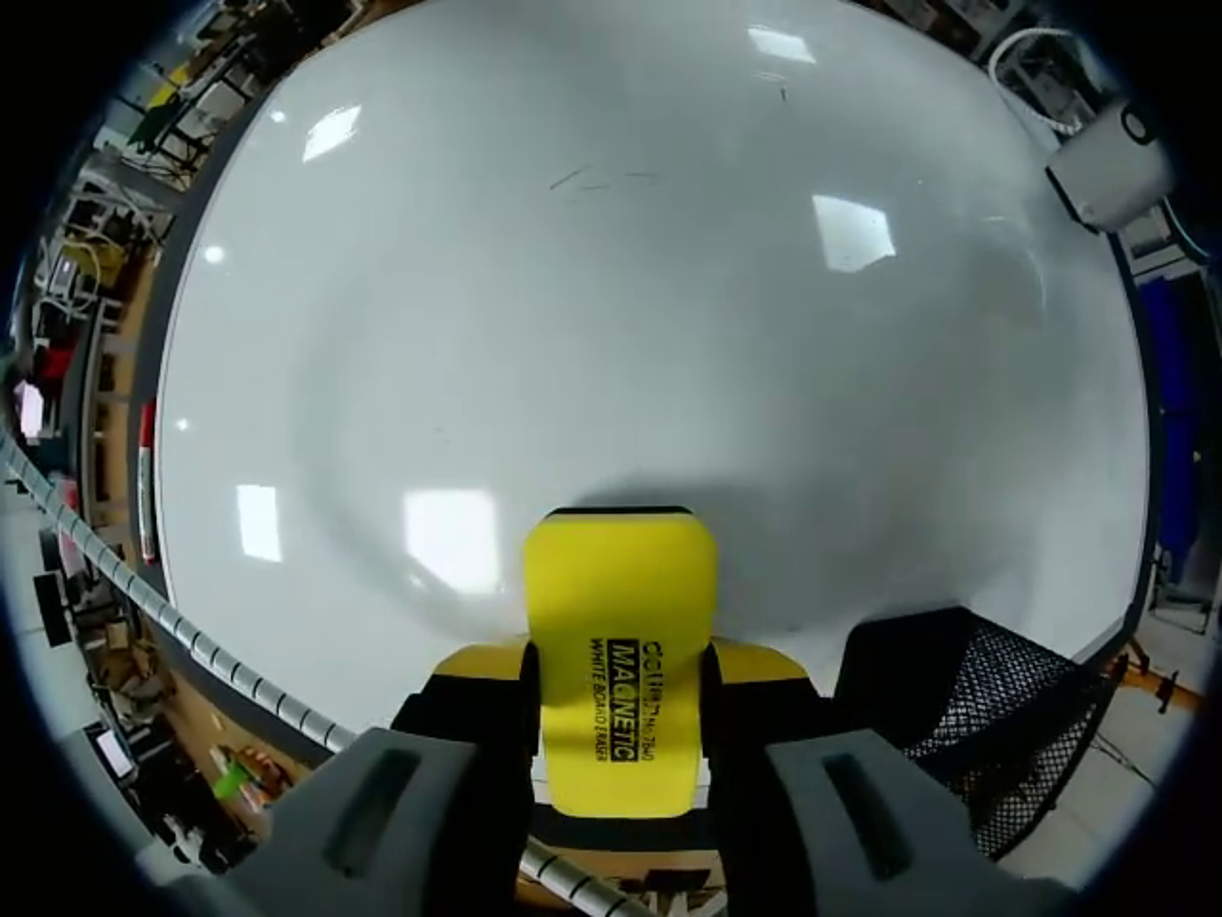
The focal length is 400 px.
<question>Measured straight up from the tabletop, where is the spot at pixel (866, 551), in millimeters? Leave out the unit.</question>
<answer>0</answer>
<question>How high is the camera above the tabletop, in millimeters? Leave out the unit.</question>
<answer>133</answer>
